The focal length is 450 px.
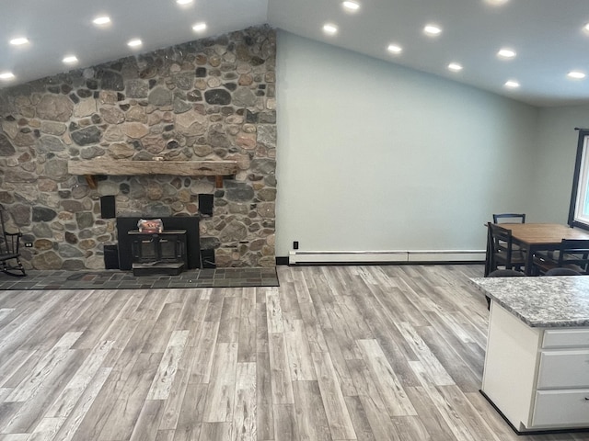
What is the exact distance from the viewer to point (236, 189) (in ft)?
19.5

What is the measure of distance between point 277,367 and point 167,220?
3014 mm

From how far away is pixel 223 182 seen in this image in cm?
589

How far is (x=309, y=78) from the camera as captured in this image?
589 cm

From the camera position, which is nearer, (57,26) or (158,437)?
(158,437)

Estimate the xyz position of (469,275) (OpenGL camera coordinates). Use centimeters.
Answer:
(233, -73, -601)

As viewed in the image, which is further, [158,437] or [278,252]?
[278,252]

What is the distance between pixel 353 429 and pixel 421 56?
4.02 metres

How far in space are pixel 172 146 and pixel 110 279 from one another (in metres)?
1.83

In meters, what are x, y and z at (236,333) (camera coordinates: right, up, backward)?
(-0.54, -1.06, -4.20)

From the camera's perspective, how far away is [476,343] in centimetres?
409

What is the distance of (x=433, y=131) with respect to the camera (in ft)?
20.2

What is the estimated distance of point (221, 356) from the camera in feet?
12.5

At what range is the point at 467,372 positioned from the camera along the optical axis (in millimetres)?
3596

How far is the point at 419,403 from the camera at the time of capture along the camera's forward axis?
125 inches

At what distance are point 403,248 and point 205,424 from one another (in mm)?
4191

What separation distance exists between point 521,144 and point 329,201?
280 centimetres

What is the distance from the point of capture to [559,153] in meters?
5.91

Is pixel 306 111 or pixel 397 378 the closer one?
pixel 397 378

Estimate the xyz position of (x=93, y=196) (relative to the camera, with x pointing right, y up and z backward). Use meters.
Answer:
(-2.57, 0.31, -5.79)

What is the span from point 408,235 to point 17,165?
5.19 meters

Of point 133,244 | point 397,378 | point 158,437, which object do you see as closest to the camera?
point 158,437

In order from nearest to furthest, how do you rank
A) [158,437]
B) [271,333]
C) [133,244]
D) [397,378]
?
[158,437], [397,378], [271,333], [133,244]
